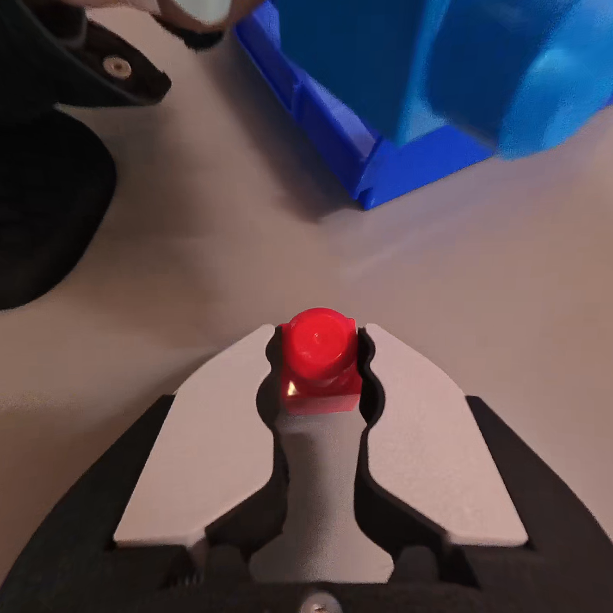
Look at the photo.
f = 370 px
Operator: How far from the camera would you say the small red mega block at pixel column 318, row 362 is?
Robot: 12.5 cm
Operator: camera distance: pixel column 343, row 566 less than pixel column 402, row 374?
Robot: no
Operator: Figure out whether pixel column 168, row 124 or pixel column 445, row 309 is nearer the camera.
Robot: pixel column 445, row 309
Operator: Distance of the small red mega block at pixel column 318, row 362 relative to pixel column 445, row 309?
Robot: 12.0 cm
